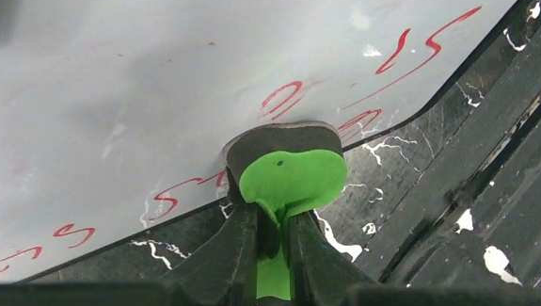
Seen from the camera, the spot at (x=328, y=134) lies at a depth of 12.4 cm.
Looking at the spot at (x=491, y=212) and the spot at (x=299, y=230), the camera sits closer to the spot at (x=299, y=230).
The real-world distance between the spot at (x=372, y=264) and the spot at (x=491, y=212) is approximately 7.2 cm.
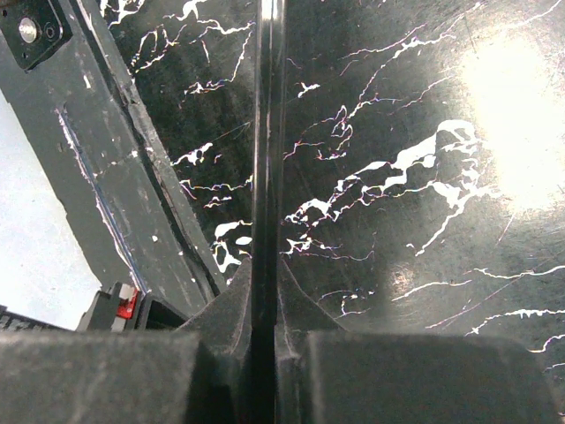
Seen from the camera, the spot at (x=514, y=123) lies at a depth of 22.2 cm.
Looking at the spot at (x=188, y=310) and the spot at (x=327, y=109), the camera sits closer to the spot at (x=327, y=109).
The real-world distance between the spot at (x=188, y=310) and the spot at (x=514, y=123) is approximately 29.8 cm.
